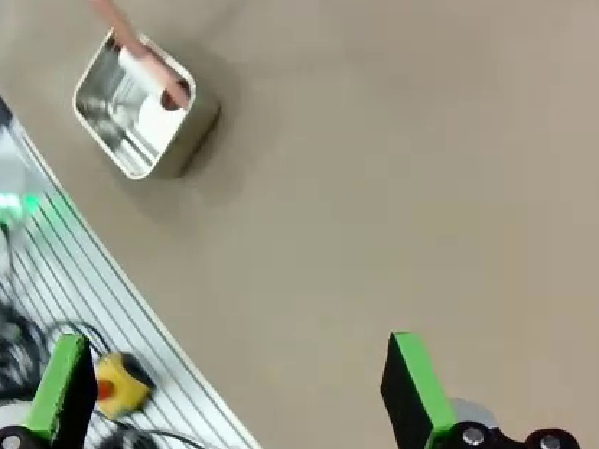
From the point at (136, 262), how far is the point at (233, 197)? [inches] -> 6.1 inches.
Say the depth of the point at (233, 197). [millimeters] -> 534 millimeters.
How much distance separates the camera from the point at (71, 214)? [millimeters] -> 875 millimeters.
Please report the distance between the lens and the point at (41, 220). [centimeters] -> 92.0 centimeters.
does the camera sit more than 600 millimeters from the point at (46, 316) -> Yes.
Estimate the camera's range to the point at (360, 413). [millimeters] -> 451 millimeters.
